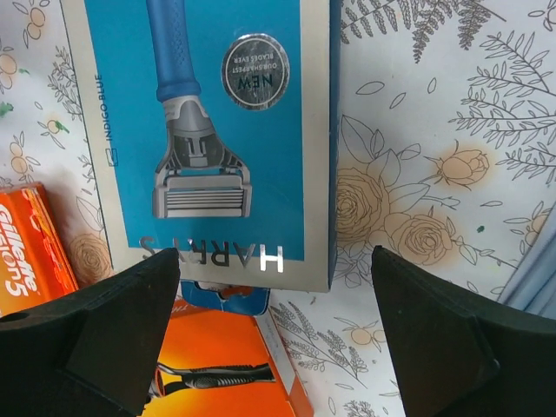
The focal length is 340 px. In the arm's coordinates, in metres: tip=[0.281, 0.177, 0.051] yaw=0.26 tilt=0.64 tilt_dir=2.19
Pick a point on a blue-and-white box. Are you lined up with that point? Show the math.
Blue-and-white box: pixel (209, 97)
Spot straight below the gripper: (276, 253)
Error right in the image ~ -0.028 m
Error up in the image ~ 0.066 m
Image right, in the arm's axes = (cos(yaw), sin(yaw)) = (cos(0.26), sin(0.26)) = (0.966, 0.257)
Image up, in the arm's axes = (-sin(yaw), cos(yaw)) = (-0.257, 0.966)
Move = error right * image right + error up * image up = -0.028 * (0.966, 0.257) + 0.066 * (-0.257, 0.966) = (-0.044, 0.057) m
Target = tip + move = (0.281, 0.177) + (-0.044, 0.057) = (0.237, 0.234) m
Length of the move = sqrt((-0.044)**2 + 0.057**2) = 0.072 m
Lined up (within 0.02 m)? 0.072 >= 0.02, so no
